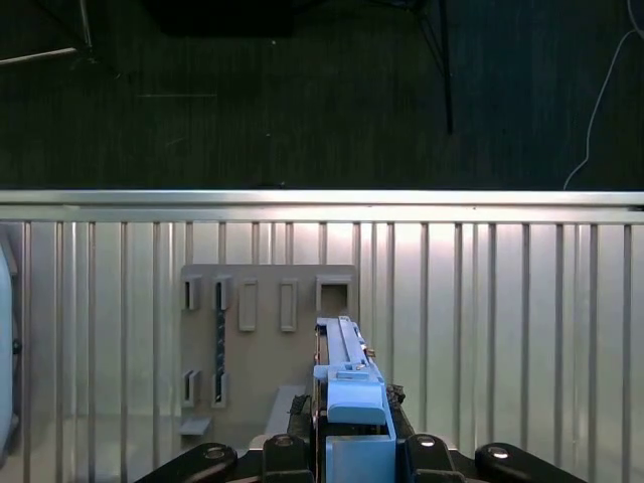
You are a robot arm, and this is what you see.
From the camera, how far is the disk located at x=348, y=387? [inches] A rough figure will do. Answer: Maybe 5 inches.
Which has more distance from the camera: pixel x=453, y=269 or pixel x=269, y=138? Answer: Pixel x=269, y=138 is further away.
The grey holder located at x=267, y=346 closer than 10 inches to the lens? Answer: no
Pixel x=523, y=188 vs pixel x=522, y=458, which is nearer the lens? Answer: Pixel x=522, y=458 is closest.
